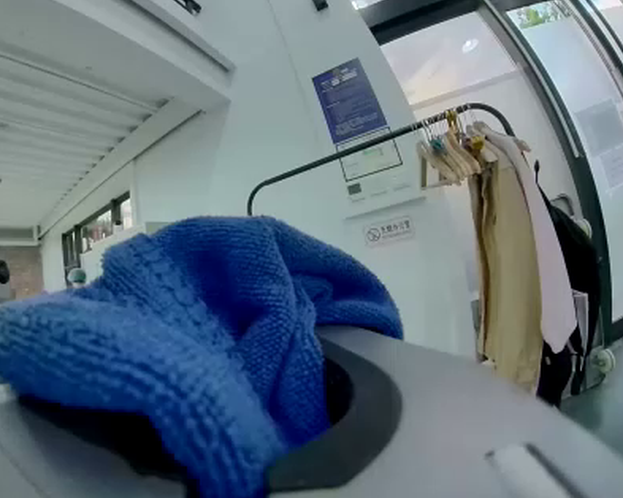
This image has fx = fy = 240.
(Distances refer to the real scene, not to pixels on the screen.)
Question: Please give distance of the spot at 349,233 from the spot at 137,187.
Answer: Approximately 2.01 m

Question: What's the camera's distance to the spot at 191,159?
Answer: Approximately 1.59 m

Question: From the camera's viewpoint, is the spot at 137,187 closer in than the spot at 178,48? (yes/no)
Answer: No

Question: Tell me if the spot at 308,143 is nearer to the camera than 0.54 m. (yes/no)
Answer: No

